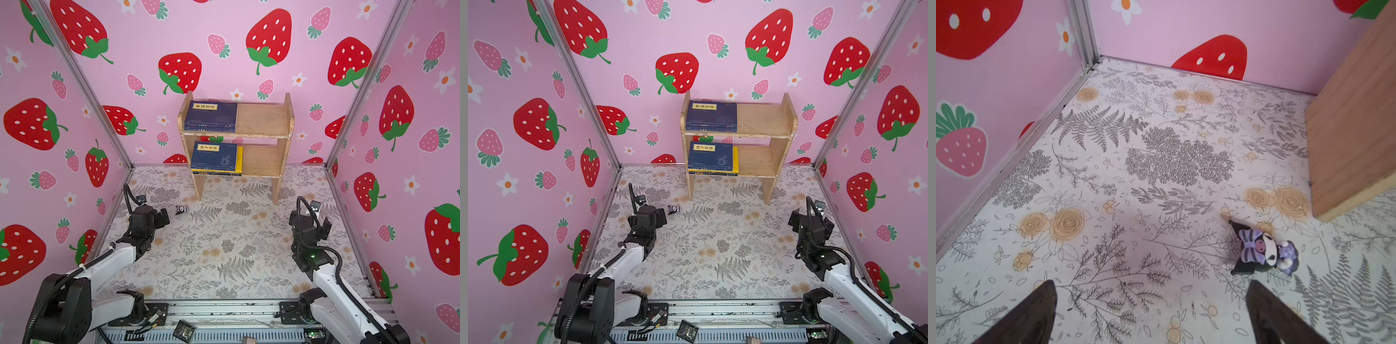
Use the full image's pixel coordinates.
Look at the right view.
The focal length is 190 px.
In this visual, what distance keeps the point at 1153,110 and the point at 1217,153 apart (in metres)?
0.135

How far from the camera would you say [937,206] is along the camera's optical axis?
231mm

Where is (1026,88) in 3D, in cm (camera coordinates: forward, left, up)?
(32.7, 24.5, 13.6)

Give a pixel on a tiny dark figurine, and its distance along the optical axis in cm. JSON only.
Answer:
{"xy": [1264, 253], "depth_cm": 18.6}

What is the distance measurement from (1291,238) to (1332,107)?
7.02 inches

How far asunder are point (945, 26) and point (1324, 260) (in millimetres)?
491

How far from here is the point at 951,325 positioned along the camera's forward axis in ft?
0.521

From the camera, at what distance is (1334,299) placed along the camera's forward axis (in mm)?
198

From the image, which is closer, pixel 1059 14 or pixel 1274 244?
pixel 1274 244

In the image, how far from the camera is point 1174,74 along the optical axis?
407 millimetres

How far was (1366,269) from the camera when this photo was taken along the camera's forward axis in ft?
0.713

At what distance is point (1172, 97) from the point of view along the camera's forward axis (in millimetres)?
366

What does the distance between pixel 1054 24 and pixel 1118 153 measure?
28.5 centimetres

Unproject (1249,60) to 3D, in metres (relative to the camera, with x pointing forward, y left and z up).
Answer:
(0.410, -0.165, 0.208)

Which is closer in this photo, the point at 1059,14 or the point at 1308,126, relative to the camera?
the point at 1308,126

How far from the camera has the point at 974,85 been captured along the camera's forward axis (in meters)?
0.249

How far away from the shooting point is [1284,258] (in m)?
0.189
